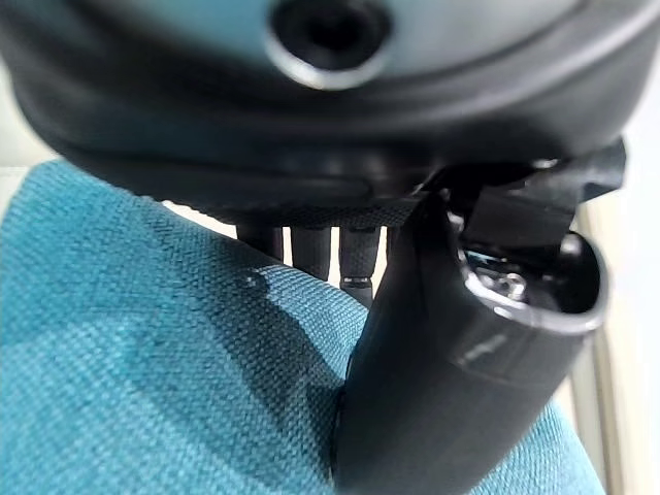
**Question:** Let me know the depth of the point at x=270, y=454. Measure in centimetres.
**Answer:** Roughly 7.9cm

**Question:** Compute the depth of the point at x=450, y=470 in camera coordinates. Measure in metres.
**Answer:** Roughly 0.078m

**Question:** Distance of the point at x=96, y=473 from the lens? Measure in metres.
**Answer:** Roughly 0.066m

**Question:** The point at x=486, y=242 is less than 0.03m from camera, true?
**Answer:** No

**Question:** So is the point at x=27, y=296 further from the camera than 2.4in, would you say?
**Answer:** Yes

